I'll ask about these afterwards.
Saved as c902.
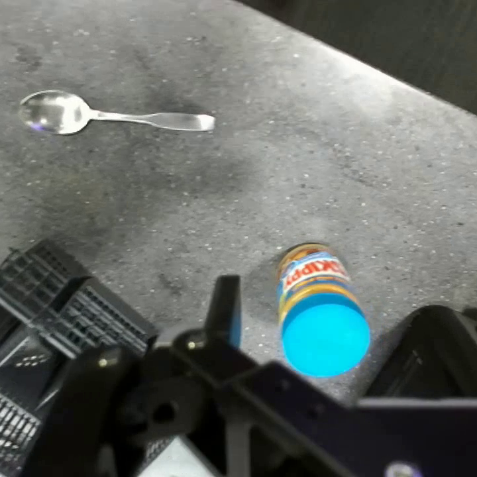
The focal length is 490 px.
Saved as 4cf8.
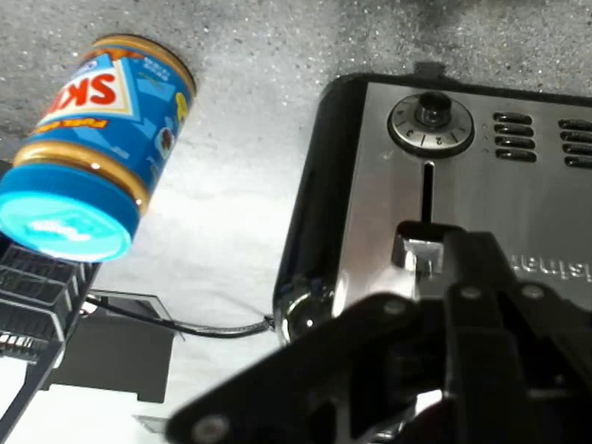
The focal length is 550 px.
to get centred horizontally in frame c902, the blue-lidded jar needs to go left.
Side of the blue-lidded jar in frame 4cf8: left.
